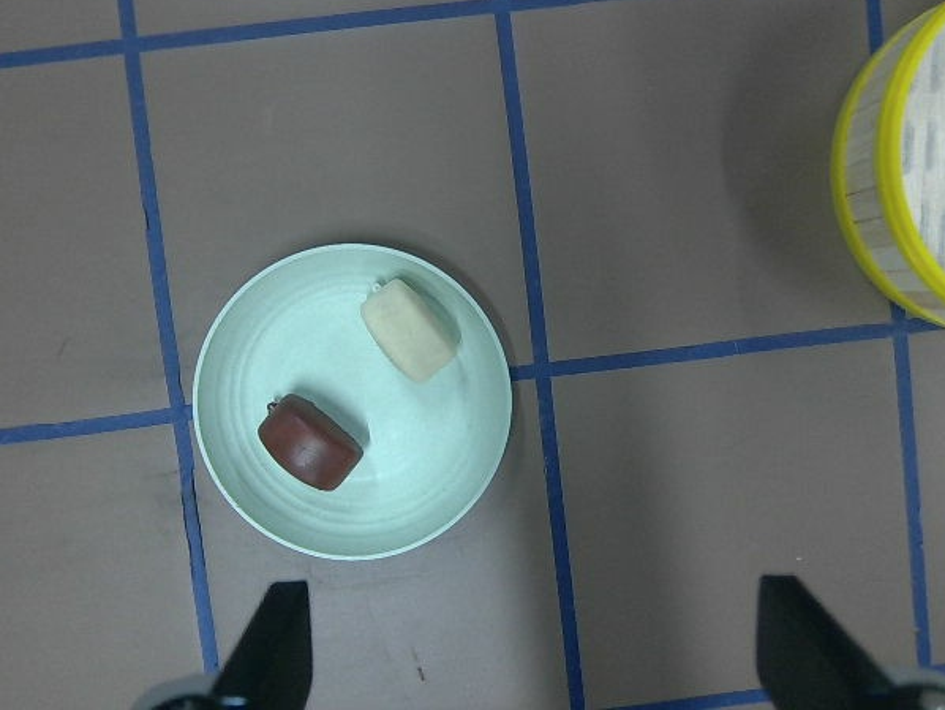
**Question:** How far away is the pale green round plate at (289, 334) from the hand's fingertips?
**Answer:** Close to 0.354 m.

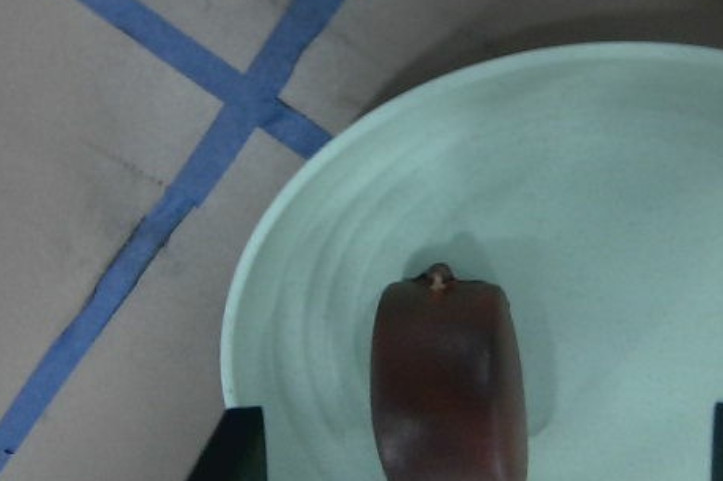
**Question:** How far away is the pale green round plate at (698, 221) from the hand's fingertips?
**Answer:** Close to 0.075 m.

